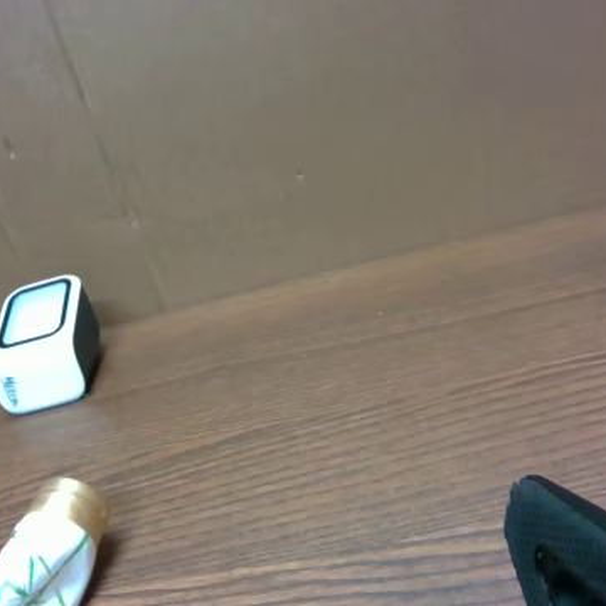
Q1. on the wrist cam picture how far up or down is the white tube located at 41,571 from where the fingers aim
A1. Down: 17.7 centimetres.

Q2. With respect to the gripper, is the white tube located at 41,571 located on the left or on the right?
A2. Left.

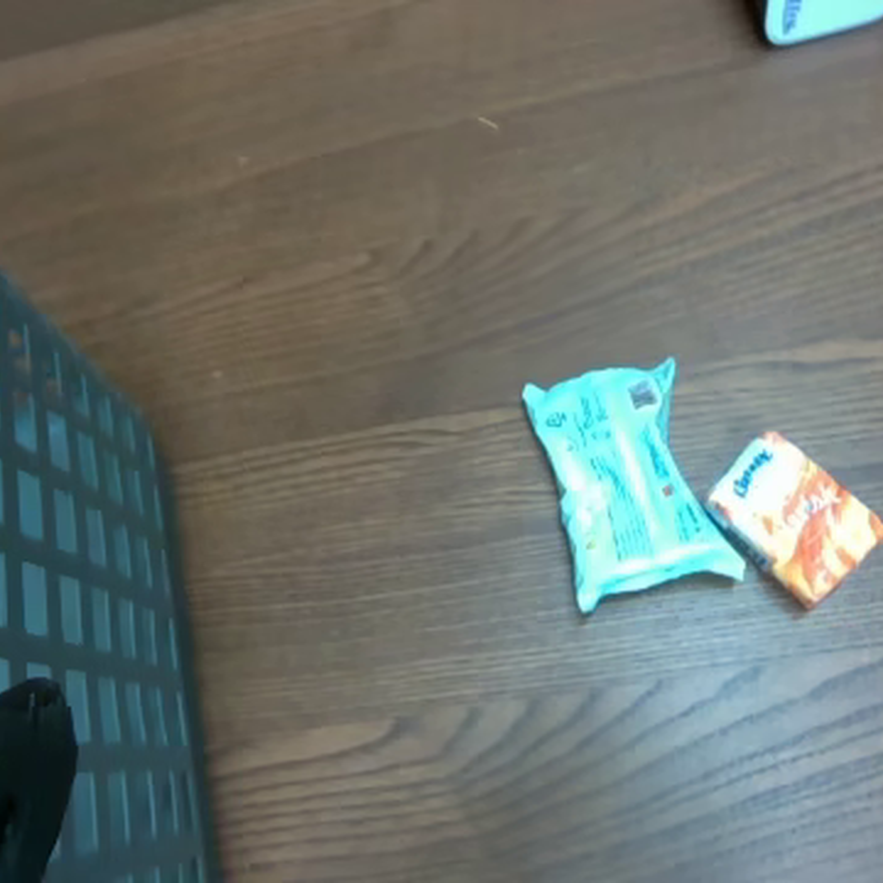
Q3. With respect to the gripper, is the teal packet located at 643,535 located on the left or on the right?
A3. Right.

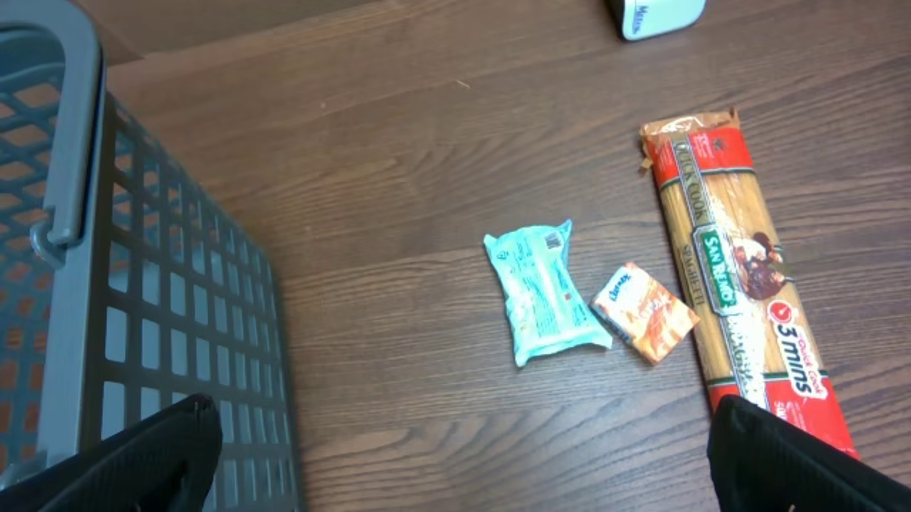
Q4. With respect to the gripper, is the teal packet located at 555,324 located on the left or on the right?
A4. Right.

